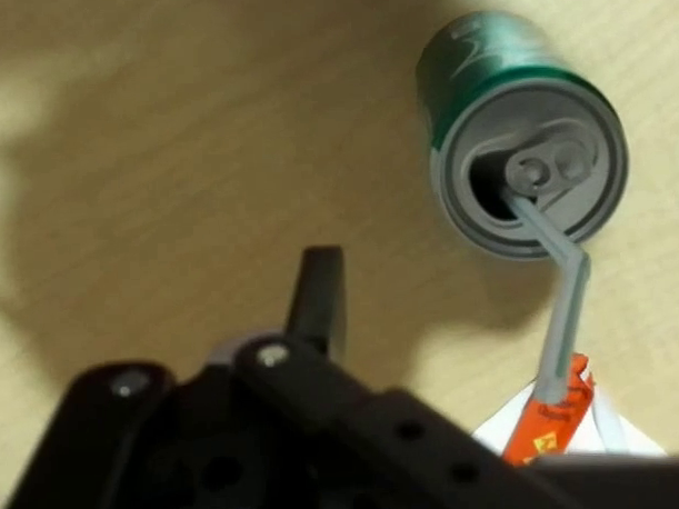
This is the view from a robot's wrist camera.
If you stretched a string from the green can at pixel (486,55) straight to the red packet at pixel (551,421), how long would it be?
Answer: 0.201 metres
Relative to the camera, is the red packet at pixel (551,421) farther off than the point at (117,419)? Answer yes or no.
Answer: yes
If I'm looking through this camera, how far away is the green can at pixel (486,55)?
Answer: 0.237 metres
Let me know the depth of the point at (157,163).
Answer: 0.337 metres
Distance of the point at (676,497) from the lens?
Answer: 0.090 metres
